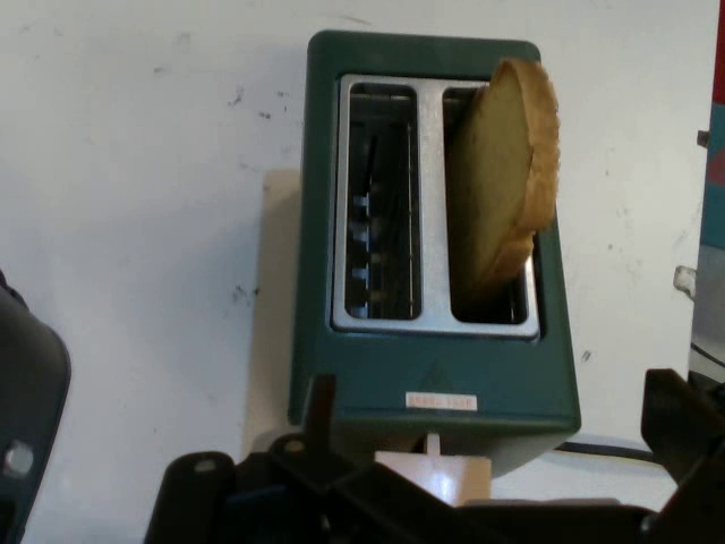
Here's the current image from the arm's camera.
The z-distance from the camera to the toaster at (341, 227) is 12.4 inches.
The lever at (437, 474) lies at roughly 11.5 inches from the camera.
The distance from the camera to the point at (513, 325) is 11.8 inches.
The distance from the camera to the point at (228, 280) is 18.6 inches.
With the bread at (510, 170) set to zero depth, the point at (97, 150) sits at 8.0 inches.
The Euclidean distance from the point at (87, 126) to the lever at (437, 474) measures 15.0 inches.
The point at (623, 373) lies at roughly 18.4 inches from the camera.
